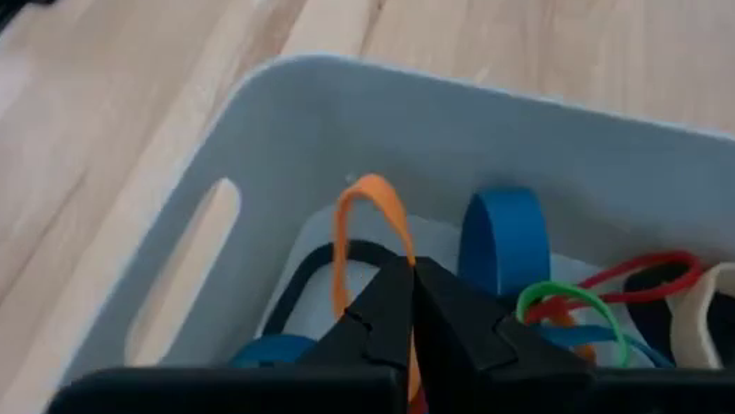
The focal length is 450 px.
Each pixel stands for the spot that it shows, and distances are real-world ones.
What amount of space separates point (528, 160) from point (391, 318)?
0.288 ft

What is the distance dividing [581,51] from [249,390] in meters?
0.245

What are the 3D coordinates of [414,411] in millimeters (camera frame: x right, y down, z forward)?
(14, 62, 137)

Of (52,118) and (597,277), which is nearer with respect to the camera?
(597,277)

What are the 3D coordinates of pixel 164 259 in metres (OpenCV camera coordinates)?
(-0.055, 0.014, 0.122)

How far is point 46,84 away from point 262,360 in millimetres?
212

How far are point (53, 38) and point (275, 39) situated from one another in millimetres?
139

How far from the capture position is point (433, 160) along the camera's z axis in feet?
0.511

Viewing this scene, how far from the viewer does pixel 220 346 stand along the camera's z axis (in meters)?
0.157

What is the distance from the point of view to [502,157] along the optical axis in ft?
0.469

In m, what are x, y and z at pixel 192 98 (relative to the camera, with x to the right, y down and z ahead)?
(-0.092, -0.057, 0.234)

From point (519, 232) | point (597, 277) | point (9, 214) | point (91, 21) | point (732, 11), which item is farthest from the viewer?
point (91, 21)

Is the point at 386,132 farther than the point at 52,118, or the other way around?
the point at 52,118

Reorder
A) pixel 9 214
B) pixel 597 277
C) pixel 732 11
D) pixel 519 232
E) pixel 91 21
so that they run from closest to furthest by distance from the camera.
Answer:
pixel 519 232
pixel 597 277
pixel 9 214
pixel 732 11
pixel 91 21

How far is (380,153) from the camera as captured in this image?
163mm

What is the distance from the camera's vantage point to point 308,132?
161 mm

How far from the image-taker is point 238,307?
0.532 feet

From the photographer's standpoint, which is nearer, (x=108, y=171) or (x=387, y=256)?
(x=387, y=256)

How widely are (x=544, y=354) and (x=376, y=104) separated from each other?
9.8cm

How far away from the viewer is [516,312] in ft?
0.448

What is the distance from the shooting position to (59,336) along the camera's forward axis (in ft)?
0.600

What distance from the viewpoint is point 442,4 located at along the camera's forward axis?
0.823 ft

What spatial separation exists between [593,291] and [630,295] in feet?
0.045
